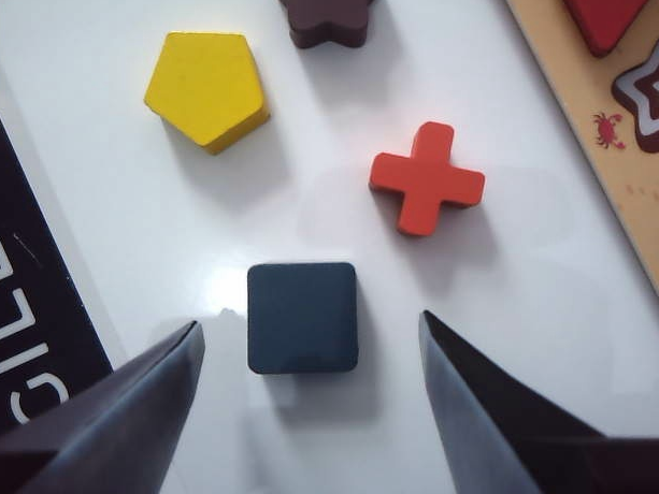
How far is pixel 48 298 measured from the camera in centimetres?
17.2

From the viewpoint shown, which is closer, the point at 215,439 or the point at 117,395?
the point at 117,395

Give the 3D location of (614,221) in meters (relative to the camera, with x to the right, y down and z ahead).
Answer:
(0.093, -0.008, 0.160)

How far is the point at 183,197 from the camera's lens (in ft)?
0.531

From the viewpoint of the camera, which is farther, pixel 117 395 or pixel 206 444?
pixel 206 444

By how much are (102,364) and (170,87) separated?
9.6 centimetres

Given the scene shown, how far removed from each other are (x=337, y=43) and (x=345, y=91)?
1.6cm

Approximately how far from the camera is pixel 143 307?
16.1 centimetres

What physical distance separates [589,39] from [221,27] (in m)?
0.115

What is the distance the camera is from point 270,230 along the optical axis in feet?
0.530

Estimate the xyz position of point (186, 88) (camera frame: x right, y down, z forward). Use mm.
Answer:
(-43, -48, 150)

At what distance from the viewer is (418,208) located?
14.9cm

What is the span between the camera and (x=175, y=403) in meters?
0.101

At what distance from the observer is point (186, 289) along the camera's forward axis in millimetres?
161

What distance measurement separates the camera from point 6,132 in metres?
0.168

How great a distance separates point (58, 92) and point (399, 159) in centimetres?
11.4

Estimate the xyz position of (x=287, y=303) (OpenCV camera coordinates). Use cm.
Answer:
(-1.2, 1.7, 14.5)

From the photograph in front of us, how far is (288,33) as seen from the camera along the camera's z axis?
16.2cm

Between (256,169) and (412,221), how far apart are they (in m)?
0.054
